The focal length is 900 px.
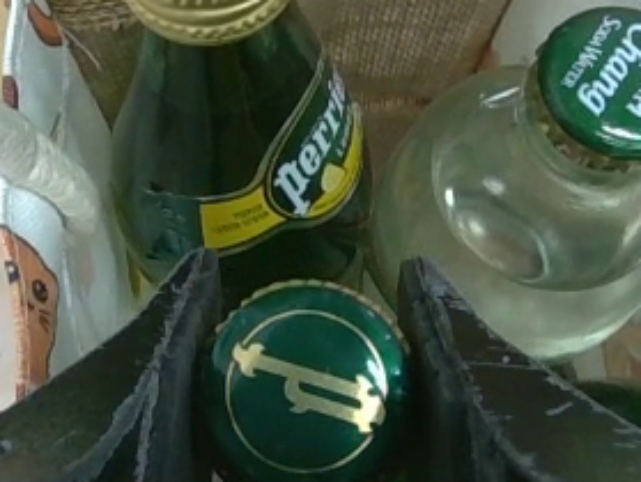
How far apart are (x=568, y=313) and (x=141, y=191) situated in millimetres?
91

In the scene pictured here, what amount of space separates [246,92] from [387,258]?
0.210 ft

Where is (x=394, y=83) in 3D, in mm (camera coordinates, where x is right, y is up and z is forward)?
(23, 50, 281)

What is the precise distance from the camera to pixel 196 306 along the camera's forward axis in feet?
0.409

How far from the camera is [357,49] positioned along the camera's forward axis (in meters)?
0.258

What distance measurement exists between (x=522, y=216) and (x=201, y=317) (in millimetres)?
71

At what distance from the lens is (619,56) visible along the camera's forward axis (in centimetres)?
14.0

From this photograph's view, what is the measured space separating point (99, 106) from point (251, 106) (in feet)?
0.192

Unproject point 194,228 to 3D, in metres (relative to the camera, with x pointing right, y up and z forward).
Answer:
(-0.026, 0.003, 0.188)

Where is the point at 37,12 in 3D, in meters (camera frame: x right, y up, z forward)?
(-0.054, 0.043, 0.166)

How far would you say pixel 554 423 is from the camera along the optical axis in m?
0.077

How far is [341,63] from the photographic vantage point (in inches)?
10.41

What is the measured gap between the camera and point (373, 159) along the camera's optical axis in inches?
11.92

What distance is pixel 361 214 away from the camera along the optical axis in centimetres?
21.6

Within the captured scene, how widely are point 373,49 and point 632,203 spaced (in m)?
0.114

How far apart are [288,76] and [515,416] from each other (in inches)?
3.66

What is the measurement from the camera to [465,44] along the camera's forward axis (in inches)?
10.10

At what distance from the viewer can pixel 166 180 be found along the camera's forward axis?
0.180 metres
